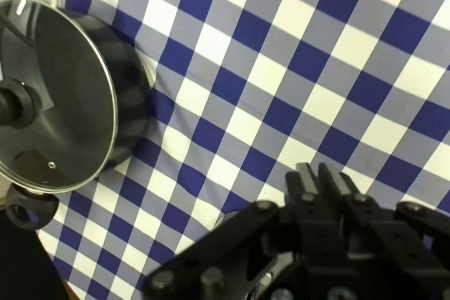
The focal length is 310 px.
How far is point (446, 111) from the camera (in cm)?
38.0
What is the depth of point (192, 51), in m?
0.435
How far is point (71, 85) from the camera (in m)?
0.372
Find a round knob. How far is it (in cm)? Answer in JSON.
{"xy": [4, 100], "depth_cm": 35.1}
